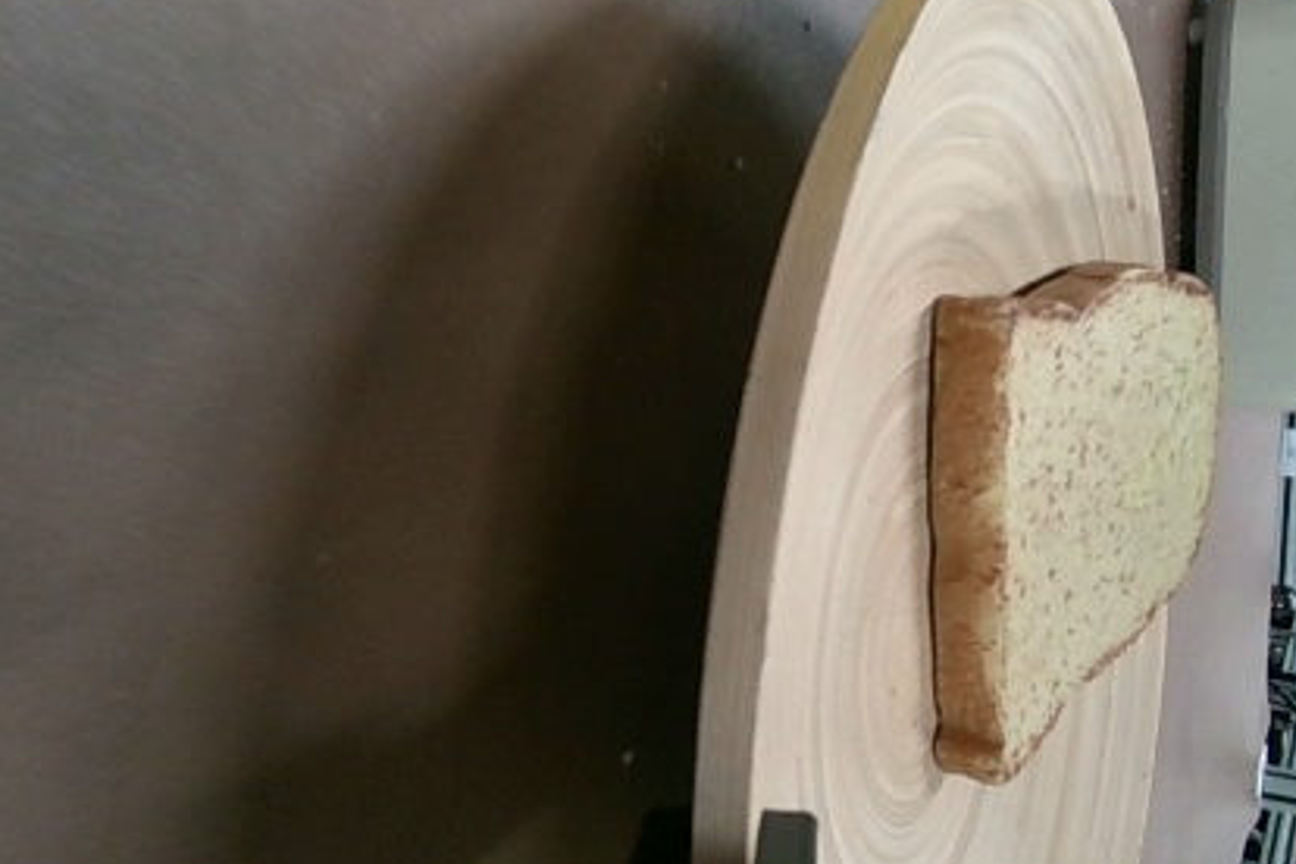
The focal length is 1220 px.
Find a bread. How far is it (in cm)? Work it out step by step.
Pixel: (1075, 386)
Edges: (1065, 705), (1078, 267)
Apparent size = sqrt((1078 - 1065)^2 + (705 - 267)^2) = 438 px
Actual size ≈ 9.9 cm
Depth = focal length * actual size / apparent size = 1220 * 9.9 / 438 = 27.6 cm
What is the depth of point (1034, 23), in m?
0.24
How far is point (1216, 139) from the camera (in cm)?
67.8
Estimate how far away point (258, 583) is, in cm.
15.0
